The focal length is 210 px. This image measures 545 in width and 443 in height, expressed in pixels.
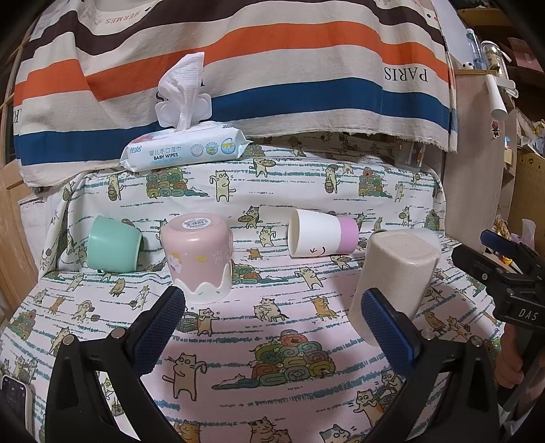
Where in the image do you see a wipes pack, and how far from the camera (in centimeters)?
(184, 150), 28.9 centimeters

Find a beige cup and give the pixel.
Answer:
(395, 273)

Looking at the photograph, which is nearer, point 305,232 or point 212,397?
point 212,397

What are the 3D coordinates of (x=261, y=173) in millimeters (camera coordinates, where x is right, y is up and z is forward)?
(-17, 89, 340)

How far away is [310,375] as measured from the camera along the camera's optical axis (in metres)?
0.15

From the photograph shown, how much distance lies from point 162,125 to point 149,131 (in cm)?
3.4

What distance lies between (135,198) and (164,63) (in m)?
0.26

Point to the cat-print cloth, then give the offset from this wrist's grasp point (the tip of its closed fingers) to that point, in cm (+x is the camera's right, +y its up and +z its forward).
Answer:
[238,327], offset (-3.4, -7.2, 7.4)

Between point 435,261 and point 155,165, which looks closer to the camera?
point 435,261

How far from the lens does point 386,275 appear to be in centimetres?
15.6

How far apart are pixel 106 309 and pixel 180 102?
33.1 centimetres

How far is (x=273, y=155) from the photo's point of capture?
0.42 m

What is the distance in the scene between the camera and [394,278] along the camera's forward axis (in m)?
0.15

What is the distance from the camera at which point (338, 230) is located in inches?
12.54

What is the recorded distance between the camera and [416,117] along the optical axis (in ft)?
1.10

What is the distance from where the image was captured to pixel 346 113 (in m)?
0.32

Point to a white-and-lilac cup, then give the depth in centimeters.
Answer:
(322,237), 31.2 centimeters

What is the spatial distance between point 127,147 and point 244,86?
23.9cm

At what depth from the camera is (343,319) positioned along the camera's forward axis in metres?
0.21

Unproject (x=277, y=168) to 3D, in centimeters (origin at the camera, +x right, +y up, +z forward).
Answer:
(1.0, 10.1, 34.8)

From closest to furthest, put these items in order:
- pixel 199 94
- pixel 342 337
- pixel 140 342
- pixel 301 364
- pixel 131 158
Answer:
pixel 140 342
pixel 301 364
pixel 342 337
pixel 131 158
pixel 199 94

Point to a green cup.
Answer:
(112, 245)

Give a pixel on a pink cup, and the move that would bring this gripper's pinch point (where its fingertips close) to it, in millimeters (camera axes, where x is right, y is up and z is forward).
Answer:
(199,256), offset (-75, 5, 81)
